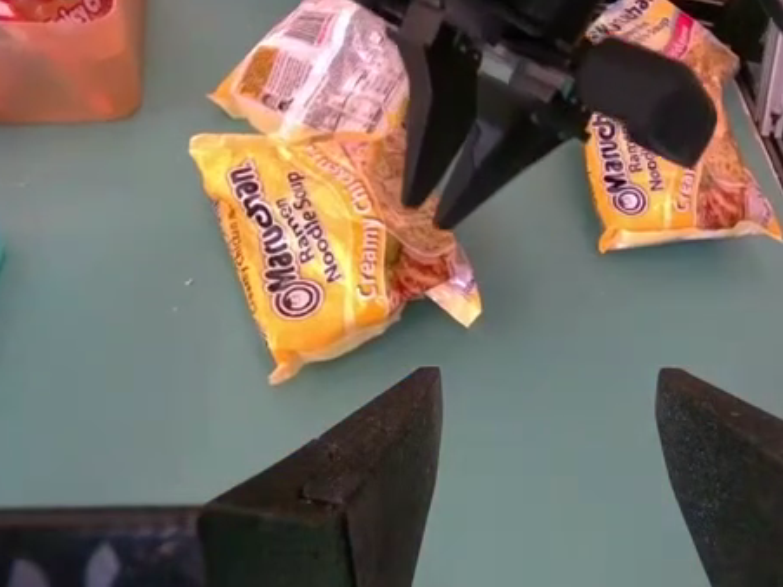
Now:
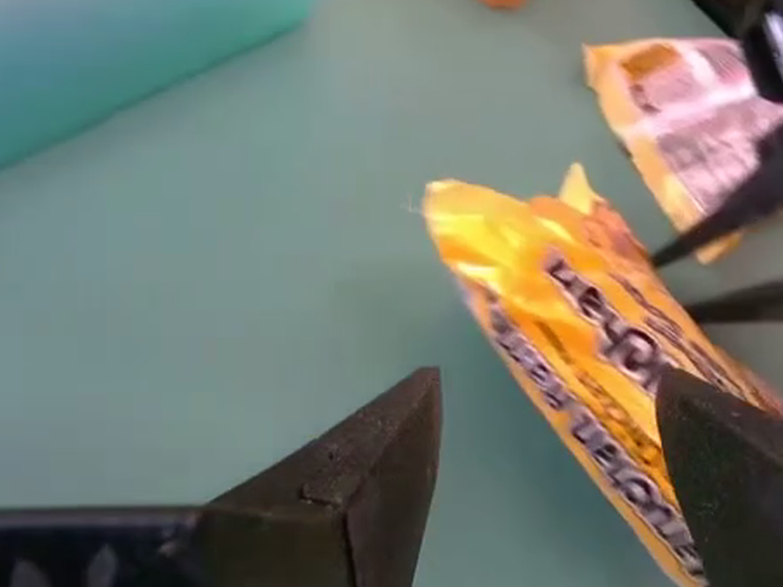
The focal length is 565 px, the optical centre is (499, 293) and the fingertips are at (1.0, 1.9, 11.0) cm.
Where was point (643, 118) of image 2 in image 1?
[285, 115]
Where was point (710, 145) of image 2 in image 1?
[339, 101]
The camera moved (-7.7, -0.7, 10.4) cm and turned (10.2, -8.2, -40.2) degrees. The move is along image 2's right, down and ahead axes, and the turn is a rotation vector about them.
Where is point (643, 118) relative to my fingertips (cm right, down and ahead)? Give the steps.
Match in image 1: (285, 115)
Lens distortion: small
Corrected for the turn = (285, 115) rotated by (-10.2, 8.2, 40.2) degrees = (494, 156)
Parallax in x = 494 - 643 = -149 px
Pixels from centre = 494 - 499 = -5 px
Depth = (focal length * move right - pixels from centre * move ahead) / parallax = (565 * (-7.7) - (-5) * 10.4) / (-149) = (-4350.5 - (-52)) / (-149) = -4298.5 / (-149) = 28.8 cm
Right of the camera = (x - centre x) * depth / focal length = (643 - 499) * 28.8 / 565 = 7.3 cm
Down from the camera = (y - centre y) * depth / focal length = (118 - 293) * 28.8 / 565 = -8.9 cm
From the fingertips = (right, down, depth) - fingertips = (7.3, -8.9, 28.8) - (1.0, 1.9, 11.0) = (6.3, -10.8, 17.8) cm
Between the fingers? no
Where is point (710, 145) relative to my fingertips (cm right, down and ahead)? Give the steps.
Match in image 1: (339, 101)
Lens distortion: small
Corrected for the turn = (339, 101) rotated by (-10.2, 8.2, 40.2) degrees = (541, 175)
Parallax in x = 541 - 710 = -169 px
Pixels from centre = 541 - 499 = 42 px
Depth = (focal length * move right - pixels from centre * move ahead) / parallax = (565 * (-7.7) - 42 * 10.4) / (-169) = (-4350.5 - 436.8) / (-169) = -4787.3 / (-169) = 28.3 cm
Right of the camera: about 10.7 cm
Down from the camera: about -7.5 cm
From the fingertips = (right, down, depth) - fingertips = (10.7, -7.5, 28.3) - (1.0, 1.9, 11.0) = (9.7, -9.4, 17.3) cm
Between the fingers? no
